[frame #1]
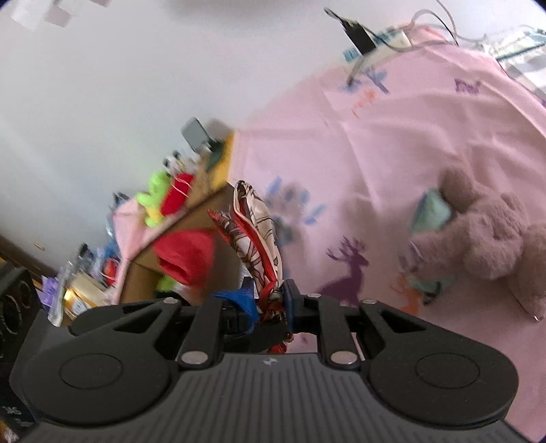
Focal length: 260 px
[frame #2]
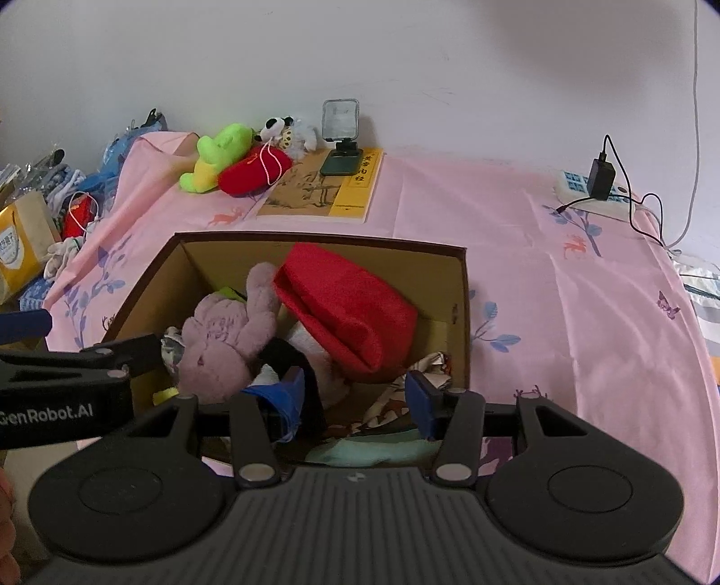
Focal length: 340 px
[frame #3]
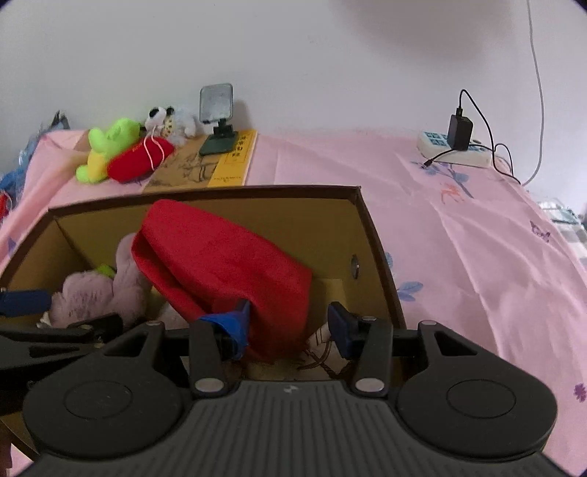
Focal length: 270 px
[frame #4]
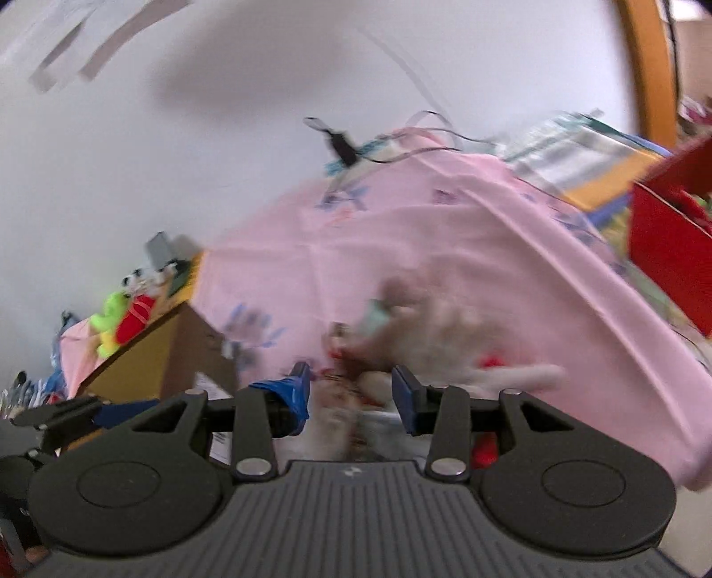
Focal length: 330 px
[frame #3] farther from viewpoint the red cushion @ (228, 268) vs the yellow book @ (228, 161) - The yellow book
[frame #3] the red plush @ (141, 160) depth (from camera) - 0.462 m
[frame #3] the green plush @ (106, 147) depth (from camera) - 0.434 m
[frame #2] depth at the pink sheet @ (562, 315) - 0.360 m
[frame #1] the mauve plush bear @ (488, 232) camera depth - 0.129 m
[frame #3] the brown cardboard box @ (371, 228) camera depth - 0.173 m
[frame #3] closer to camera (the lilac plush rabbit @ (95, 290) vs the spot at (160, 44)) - The lilac plush rabbit @ (95, 290)
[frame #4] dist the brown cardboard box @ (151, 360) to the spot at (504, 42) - 1.007 m
